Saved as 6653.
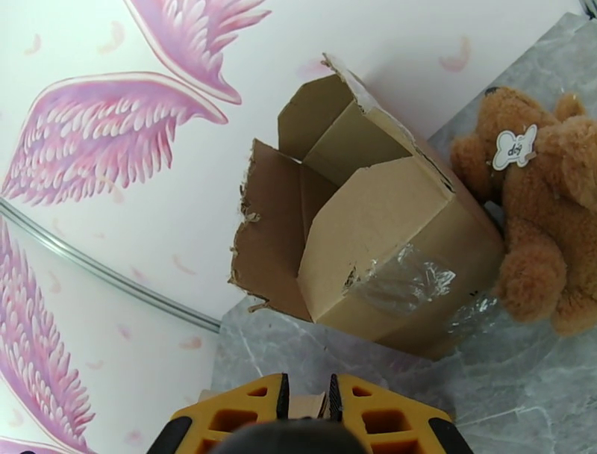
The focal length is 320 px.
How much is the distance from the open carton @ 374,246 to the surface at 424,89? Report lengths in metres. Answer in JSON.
{"result_m": 0.335}

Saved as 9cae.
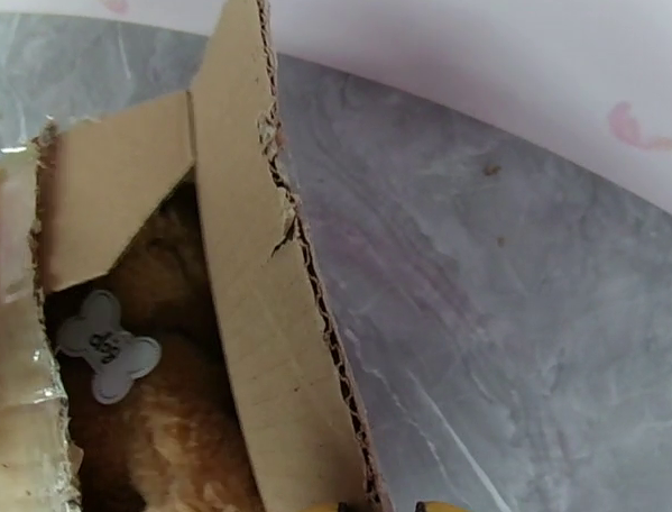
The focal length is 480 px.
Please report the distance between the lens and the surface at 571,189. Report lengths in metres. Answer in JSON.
{"result_m": 0.339}

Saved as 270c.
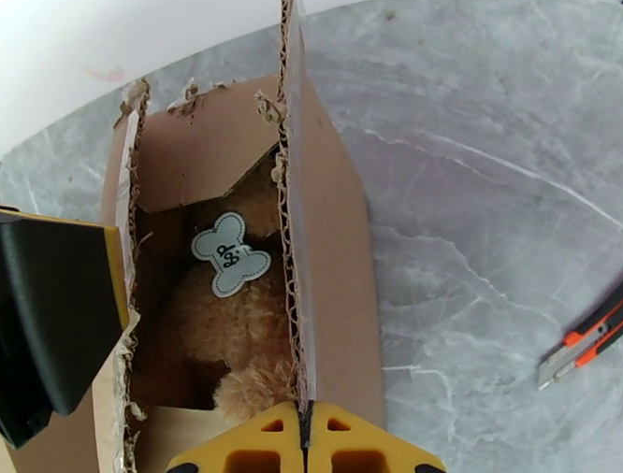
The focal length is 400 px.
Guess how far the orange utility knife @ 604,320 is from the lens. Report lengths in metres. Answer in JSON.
{"result_m": 0.241}

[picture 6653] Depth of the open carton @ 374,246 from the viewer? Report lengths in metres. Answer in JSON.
{"result_m": 0.191}

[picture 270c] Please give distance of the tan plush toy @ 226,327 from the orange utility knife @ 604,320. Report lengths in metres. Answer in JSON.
{"result_m": 0.284}

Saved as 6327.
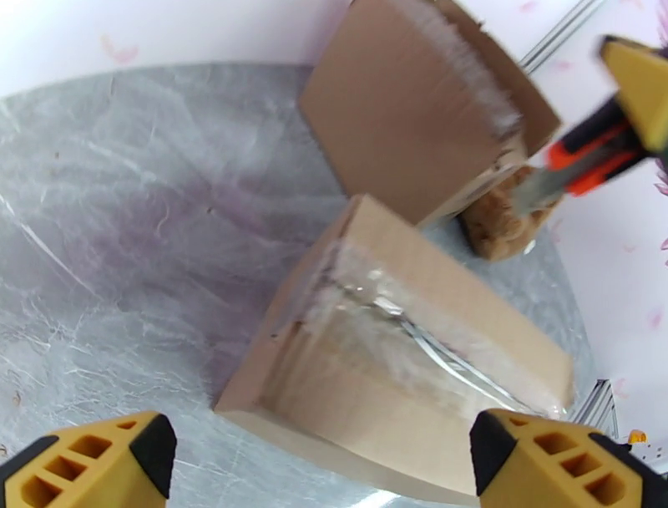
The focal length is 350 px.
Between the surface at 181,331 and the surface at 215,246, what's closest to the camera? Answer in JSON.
{"result": "surface at 181,331"}

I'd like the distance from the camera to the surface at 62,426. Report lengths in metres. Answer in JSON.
{"result_m": 0.198}

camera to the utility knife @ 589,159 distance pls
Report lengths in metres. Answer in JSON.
{"result_m": 0.114}

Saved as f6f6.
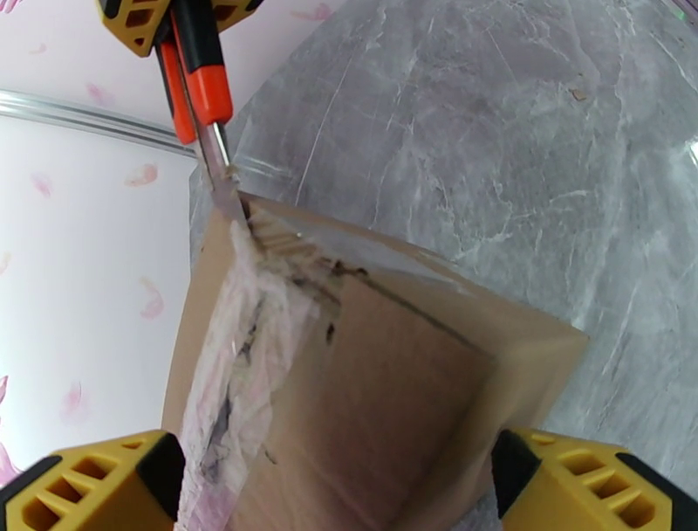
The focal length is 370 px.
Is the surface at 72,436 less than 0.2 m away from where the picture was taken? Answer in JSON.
{"result": false}

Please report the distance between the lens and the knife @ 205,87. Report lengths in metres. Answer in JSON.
{"result_m": 0.103}

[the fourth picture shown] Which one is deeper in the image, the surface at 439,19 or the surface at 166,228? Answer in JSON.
{"result": "surface at 166,228"}

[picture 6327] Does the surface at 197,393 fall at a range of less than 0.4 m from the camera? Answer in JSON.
{"result": true}

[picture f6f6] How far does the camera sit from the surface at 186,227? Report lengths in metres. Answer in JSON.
{"result_m": 0.599}

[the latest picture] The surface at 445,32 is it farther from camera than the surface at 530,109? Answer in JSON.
{"result": true}

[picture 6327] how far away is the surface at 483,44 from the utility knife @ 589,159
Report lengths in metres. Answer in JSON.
{"result_m": 0.296}

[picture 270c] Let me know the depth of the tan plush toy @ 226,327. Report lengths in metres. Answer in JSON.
{"result_m": 0.195}

